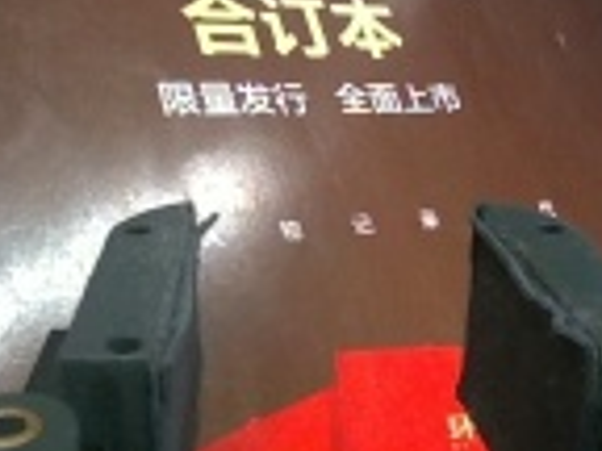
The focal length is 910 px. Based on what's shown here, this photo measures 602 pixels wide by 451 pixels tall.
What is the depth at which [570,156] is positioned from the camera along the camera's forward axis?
0.546 feet

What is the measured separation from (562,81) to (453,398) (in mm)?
74

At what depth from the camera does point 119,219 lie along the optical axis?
4.83 inches

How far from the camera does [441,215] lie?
147 millimetres

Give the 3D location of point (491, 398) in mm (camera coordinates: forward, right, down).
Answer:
(91, 19, 17)

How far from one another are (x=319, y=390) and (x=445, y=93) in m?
0.063

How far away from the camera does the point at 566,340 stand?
0.244 feet

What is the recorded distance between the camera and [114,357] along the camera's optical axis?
7.0 cm

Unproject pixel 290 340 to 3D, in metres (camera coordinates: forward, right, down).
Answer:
(0.125, -0.002, 0.016)

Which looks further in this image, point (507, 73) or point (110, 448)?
point (507, 73)

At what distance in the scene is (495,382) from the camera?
0.297ft

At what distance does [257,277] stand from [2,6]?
5.4 cm

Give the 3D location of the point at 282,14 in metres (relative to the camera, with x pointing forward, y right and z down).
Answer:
(0.152, -0.003, -0.035)

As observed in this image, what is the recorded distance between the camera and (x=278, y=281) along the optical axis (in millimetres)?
129

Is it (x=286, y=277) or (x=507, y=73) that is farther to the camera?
(x=507, y=73)

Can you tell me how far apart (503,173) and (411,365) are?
4.3cm

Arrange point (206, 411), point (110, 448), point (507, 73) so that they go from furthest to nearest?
1. point (507, 73)
2. point (206, 411)
3. point (110, 448)

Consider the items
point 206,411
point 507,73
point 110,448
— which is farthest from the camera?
point 507,73

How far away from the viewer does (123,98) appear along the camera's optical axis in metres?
0.131

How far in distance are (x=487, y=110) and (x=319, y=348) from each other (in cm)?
6.0

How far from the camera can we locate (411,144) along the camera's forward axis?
15.1 cm
